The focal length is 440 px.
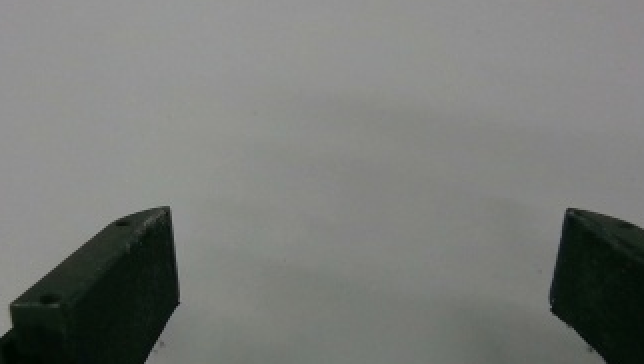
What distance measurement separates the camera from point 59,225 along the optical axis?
135mm

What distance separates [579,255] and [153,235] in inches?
3.21

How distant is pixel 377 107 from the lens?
0.522 feet

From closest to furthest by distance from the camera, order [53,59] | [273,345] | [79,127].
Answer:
[273,345]
[79,127]
[53,59]

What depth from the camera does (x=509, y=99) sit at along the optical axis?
0.524 ft

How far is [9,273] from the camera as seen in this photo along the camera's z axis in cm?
12.6

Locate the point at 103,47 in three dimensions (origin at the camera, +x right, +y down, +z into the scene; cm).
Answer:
(-9.0, -5.6, 18.2)

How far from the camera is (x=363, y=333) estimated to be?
0.114m

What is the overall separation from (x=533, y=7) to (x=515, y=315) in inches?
5.50

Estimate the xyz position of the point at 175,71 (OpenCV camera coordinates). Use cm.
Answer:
(-5.8, -4.3, 17.2)

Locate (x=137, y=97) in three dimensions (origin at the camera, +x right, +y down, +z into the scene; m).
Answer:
(-0.070, -0.032, 0.165)

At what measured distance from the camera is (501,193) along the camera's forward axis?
0.451 ft

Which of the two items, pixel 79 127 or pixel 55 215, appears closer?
pixel 55 215

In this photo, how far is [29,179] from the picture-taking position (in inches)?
5.72

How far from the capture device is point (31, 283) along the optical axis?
4.84 inches

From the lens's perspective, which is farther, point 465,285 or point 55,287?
point 465,285

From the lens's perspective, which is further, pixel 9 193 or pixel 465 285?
pixel 9 193

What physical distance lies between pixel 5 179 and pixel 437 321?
0.478 feet

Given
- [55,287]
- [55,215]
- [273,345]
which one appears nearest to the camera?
[55,287]

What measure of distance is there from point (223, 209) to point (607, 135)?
0.435 ft

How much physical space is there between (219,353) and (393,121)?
9.5 centimetres

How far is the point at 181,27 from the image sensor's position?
18.8 centimetres
